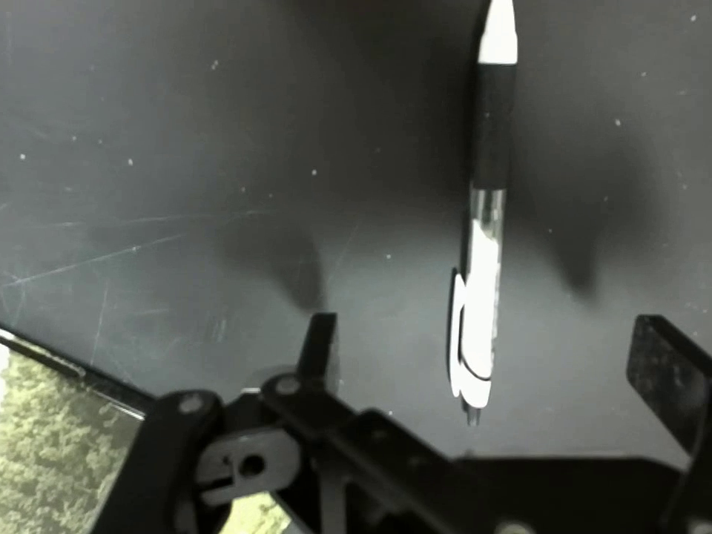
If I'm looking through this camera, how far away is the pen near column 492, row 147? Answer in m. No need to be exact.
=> roughly 0.16 m
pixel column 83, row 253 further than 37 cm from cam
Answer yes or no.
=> no
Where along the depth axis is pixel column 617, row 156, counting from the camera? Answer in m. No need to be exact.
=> roughly 0.17 m
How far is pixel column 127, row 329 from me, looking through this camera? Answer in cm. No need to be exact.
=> roughly 18 cm
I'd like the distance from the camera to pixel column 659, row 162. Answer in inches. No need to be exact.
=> roughly 7 in
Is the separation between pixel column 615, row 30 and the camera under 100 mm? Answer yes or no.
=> no
